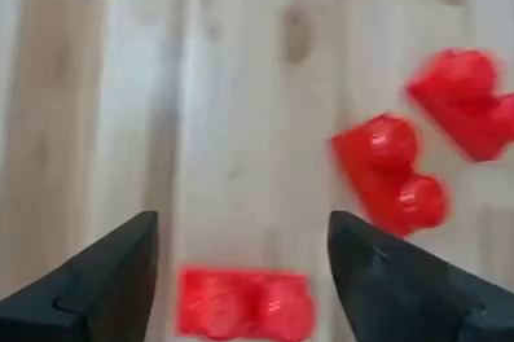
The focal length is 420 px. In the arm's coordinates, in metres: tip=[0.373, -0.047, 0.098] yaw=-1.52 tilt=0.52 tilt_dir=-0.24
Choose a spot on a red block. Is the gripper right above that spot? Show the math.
Red block: at (246, 306)
Where the gripper would land: (196, 227)
Gap right in the image: about 0.020 m
Gap up in the image: about -0.035 m
Image right, in the arm's axes = (cos(yaw), sin(yaw)) = (cos(-1.52), sin(-1.52)) = (0.051, -0.999)
Image up, in the arm's axes = (-sin(yaw), cos(yaw)) = (0.999, 0.051)
Move = gap right * image right + gap up * image up = 0.020 * (0.051, -0.999) + (-0.035) * (0.999, 0.051) = (-0.034, -0.022) m
Goal = tip + move = (0.373, -0.047) + (-0.034, -0.022) = (0.339, -0.069) m
Distance to move = sqrt((-0.034)^2 + (-0.022)^2) = 0.040 m
Lined up (within 0.02 m)? 0.040 >= 0.02, so no
